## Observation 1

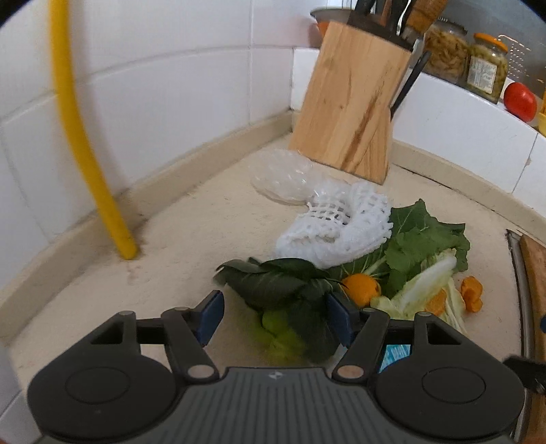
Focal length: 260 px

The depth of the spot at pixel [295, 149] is 0.368 m.
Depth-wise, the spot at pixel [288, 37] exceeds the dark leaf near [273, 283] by 0.193 m.
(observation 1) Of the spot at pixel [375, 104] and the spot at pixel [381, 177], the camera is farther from the spot at pixel [381, 177].
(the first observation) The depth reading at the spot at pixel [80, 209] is 0.192 m.
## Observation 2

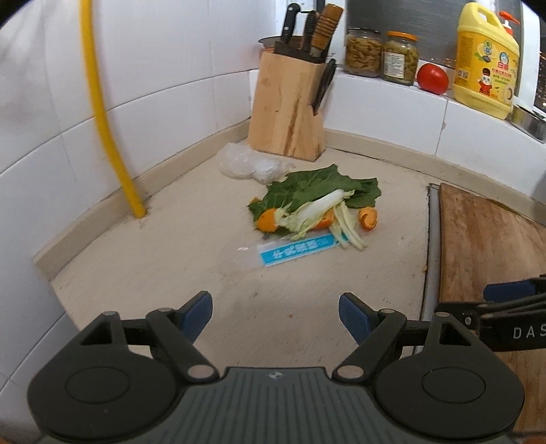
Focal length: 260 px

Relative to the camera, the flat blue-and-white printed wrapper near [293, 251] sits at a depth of 0.287 m.
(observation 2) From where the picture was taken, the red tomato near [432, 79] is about 0.350 m away.
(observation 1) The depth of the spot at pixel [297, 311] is 0.140 m.
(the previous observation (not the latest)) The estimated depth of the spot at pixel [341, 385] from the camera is 0.052 m.
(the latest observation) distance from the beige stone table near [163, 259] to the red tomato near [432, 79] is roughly 0.554 m
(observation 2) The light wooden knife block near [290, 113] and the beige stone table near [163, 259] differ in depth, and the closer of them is the beige stone table.
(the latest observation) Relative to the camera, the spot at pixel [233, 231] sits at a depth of 0.323 m.
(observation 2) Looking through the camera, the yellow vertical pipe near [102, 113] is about 0.260 m away.
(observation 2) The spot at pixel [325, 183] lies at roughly 0.342 m from the camera.
